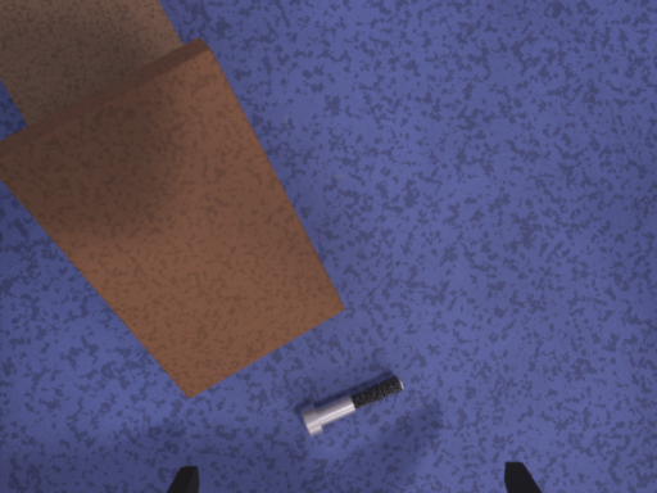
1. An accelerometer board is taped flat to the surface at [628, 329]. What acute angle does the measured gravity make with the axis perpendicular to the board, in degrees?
0 deg
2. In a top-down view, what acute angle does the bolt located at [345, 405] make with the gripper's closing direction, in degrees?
20 deg
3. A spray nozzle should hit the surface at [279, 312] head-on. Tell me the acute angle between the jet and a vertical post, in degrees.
30 deg
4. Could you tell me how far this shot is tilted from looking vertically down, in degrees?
6 deg
